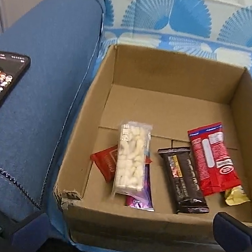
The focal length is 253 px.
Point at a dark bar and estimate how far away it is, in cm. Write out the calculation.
Pixel: (184, 185)
Opposite edges: (168, 185), (196, 177)
Size in the image = √((196 - 168)² + (185 - 177)²) = 29 px
Real size ≈ 4.5 cm
Distance = focal length × real size / size in the image = 253 × 4.5 / 29 = 39.3 cm
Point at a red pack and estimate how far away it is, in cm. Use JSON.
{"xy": [212, 159], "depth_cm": 39.2}
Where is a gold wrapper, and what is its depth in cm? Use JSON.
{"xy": [236, 197], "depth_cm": 35.6}
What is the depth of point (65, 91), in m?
0.403
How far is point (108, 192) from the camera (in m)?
0.365
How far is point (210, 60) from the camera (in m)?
0.455
